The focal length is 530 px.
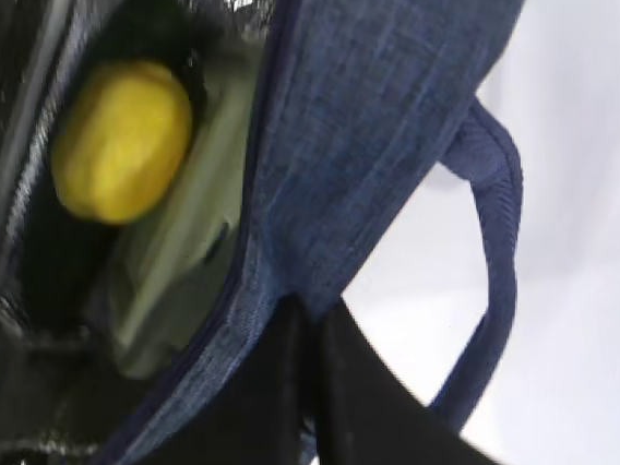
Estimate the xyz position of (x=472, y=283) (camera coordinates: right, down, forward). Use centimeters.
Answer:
(10.2, 3.2, 33.7)

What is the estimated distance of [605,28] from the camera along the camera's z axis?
0.328 metres

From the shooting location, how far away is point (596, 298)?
33.1cm

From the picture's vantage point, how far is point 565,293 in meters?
0.333

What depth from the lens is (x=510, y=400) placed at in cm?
33.6

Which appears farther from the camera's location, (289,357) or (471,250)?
(471,250)

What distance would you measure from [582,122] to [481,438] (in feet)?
0.673

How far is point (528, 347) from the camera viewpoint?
335 mm

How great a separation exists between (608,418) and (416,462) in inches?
13.06

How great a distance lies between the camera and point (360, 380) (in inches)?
3.30

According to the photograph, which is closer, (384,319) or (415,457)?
(415,457)

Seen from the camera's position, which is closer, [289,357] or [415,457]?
[415,457]

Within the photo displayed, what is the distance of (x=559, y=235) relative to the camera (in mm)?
333

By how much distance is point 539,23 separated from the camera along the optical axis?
332mm

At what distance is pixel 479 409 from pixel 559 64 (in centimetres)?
22.0

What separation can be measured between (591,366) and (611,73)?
0.180 meters

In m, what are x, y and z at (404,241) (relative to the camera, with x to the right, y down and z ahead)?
(0.060, 0.006, 0.338)
